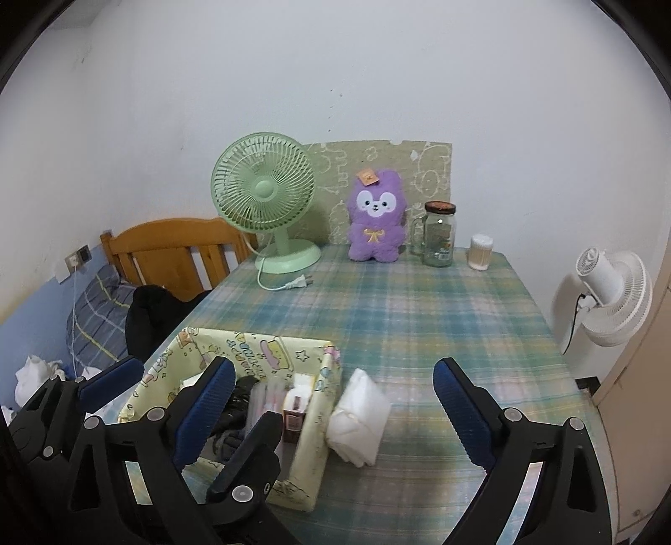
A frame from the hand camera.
How far into the scene is the yellow cartoon-print box at 317,424, counting from the camera, in mm?
183 millimeters
Order the green fan at 264,197 and the wooden headboard at 176,252 by distance to the camera: which is closest?
The green fan
Which is further into the scene, point 333,415 or the cotton-swab pot at 480,252?
The cotton-swab pot at 480,252
How far away does the purple plush at 378,222 sit from the point where this was shot, in mm?
560 millimeters
For this image, determine the depth of the white soft pack at 361,415. In mm, please.
217 millimeters
Camera distance of point 214,198, in mm?
461 millimeters
If you measured from the camera, how much farther would point 122,352 be than point 346,442, in mm?
470 millimeters
Depth estimate for point 352,253, please. In mm, please.
610 millimeters
